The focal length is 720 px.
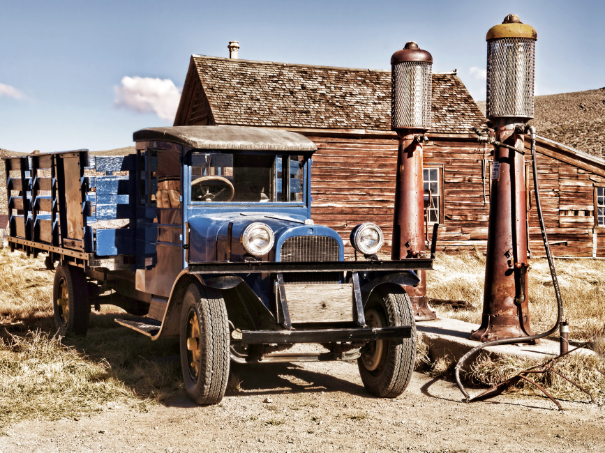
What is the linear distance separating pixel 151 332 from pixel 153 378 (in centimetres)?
43

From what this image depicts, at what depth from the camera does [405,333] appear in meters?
5.76

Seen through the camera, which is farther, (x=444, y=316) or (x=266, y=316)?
(x=444, y=316)

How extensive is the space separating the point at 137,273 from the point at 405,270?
3127 millimetres

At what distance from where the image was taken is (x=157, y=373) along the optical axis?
21.6 feet

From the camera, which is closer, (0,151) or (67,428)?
(67,428)

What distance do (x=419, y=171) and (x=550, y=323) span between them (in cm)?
244

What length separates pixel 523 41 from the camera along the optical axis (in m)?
7.36

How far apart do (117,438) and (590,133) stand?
167ft

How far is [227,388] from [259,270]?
1.45 m

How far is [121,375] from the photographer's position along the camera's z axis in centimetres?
661

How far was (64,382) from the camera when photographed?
6.27 metres

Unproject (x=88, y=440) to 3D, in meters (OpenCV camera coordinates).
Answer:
(-1.45, 1.46, 4.88)

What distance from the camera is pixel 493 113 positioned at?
738 cm

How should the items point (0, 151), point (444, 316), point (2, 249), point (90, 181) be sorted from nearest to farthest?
point (90, 181) → point (444, 316) → point (2, 249) → point (0, 151)

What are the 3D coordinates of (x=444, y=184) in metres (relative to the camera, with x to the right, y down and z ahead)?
(3.67, -1.09, 18.69)

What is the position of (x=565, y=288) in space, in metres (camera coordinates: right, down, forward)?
(4.37, 1.03, 12.09)

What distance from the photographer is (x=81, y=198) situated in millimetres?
7566

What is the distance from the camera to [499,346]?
698cm

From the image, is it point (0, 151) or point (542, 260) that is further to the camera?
point (0, 151)

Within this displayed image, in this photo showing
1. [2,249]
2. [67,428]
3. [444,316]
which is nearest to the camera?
[67,428]

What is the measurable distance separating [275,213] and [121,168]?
1.85 meters

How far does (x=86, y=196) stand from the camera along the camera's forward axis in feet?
24.1
